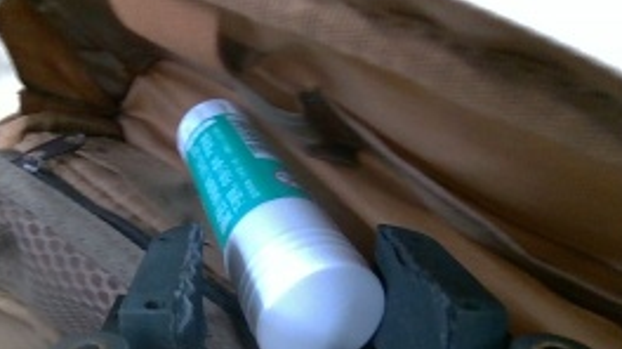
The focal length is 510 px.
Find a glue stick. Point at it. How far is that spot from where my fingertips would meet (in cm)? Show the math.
Where the fingertips would meet: pixel (284, 265), depth ~ 11.2 cm
Glue stick: pixel (305, 281), depth ~ 8.1 cm
Ahead = object depth - fingertip depth = 8.1 - 11.2 = -3.1 cm
Right of the fingertips ~ 0.1 cm
Down from the fingertips ~ 0.1 cm
Total distance = sqrt(ahead**2 + right**2 + down**2) = sqrt((-3.1)**2 + 0.1**2 + 0.1**2) = 3.1 cm
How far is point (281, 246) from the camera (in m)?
0.086
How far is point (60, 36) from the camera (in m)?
0.162
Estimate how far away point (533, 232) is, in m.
0.089
